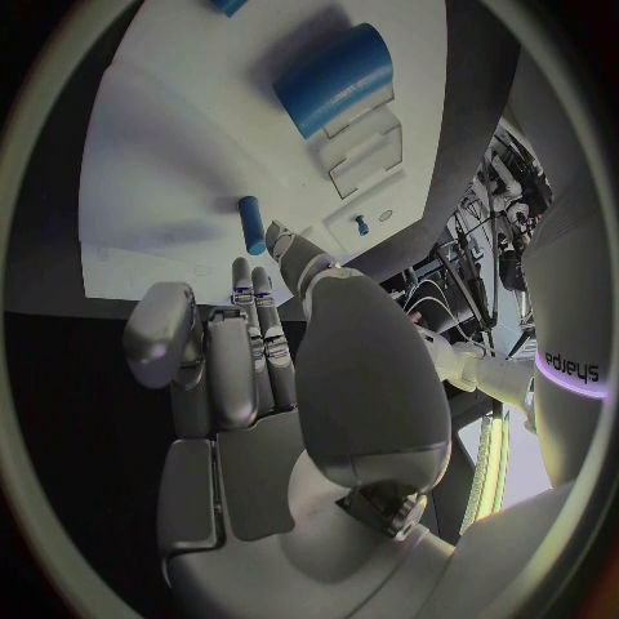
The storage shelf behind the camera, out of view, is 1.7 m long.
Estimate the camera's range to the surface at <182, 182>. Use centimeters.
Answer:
10 cm
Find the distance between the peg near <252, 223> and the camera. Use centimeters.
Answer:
12 cm
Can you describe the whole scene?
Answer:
A grey robotic hand reaches toward a pale tabletop holding blue cylindrical pieces of different sizes. Clear holders sit beside the largest piece. On the right, part of a pale robot body with a purple light strip is visible, with cables and equipment in the background.
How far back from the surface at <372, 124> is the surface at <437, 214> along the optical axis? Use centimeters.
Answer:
20 cm
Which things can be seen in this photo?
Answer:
A grey robotic hand, a pale tabletop, several blue cylindrical pieces, clear holders, and a robot arm with cables and equipment behind it.
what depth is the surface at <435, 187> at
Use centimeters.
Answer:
21 cm
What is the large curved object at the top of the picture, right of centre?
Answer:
A blue cylinder
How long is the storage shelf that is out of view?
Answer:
The storage shelf is 1.7 m long.
